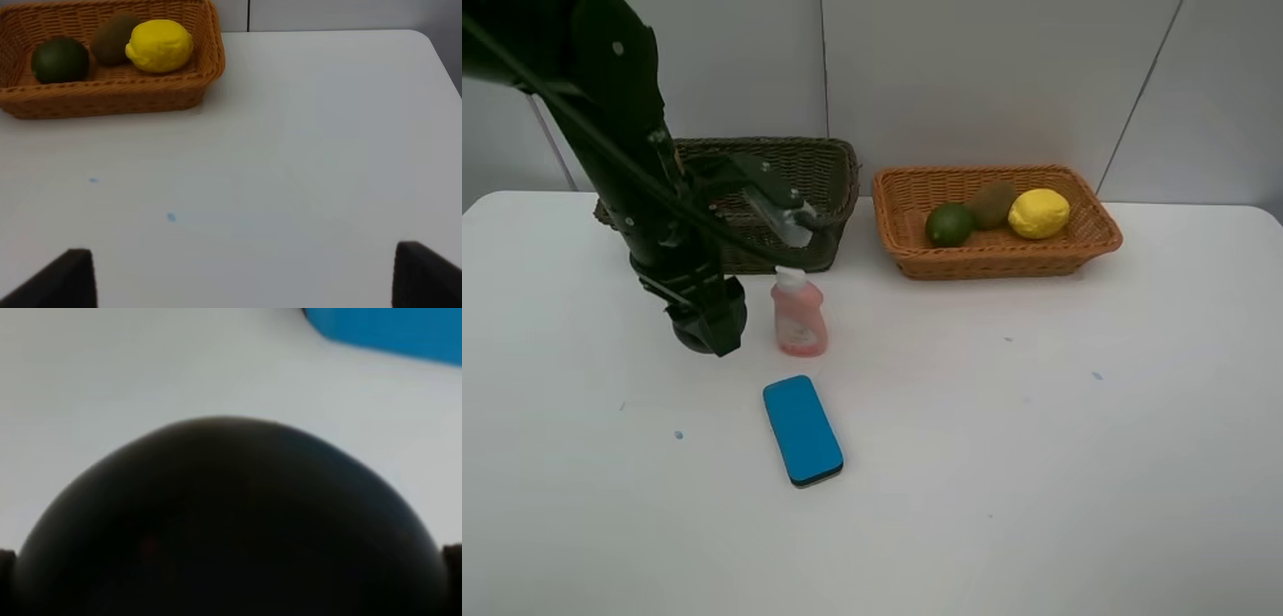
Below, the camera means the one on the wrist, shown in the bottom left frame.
### Distance of the dark mangosteen seen at column 227, row 535 from the gripper fingertips, in cm?
4.4 centimetres

